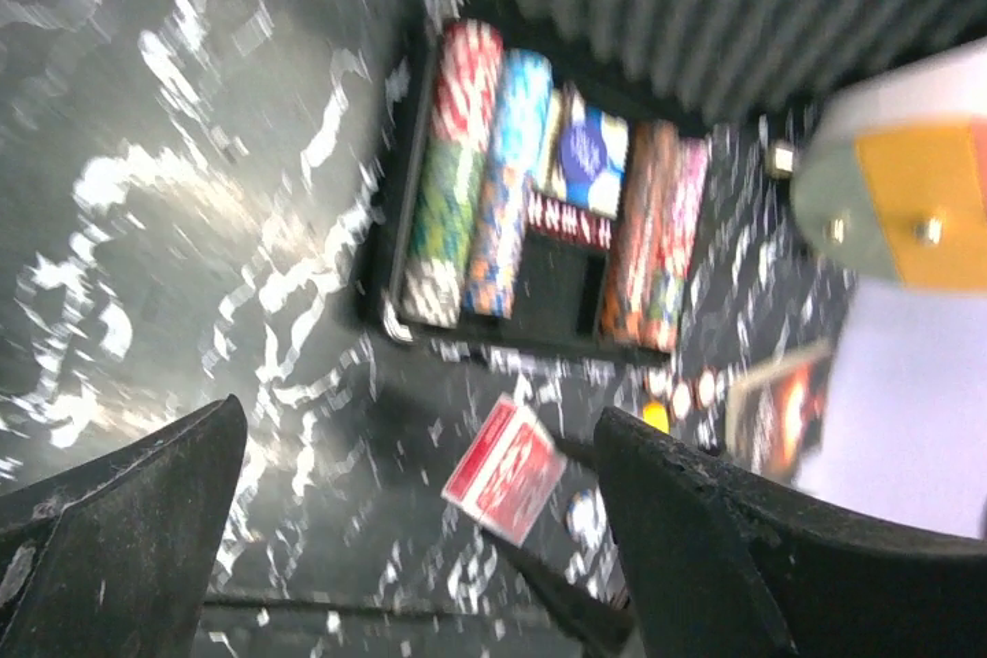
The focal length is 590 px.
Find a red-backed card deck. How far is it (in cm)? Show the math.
Location: (505, 479)
Edges: (478, 522), (540, 422)
Span in the image = √((540 − 478)² + (522 − 422)²) = 118 px
Actual span ≈ 6.6 cm
Distance from the camera = focal length × actual span ÷ span in the image = 590 × 6.6 ÷ 118 = 33.0 cm
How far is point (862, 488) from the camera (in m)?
0.752
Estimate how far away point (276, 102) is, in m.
0.341
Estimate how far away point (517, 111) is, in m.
0.381
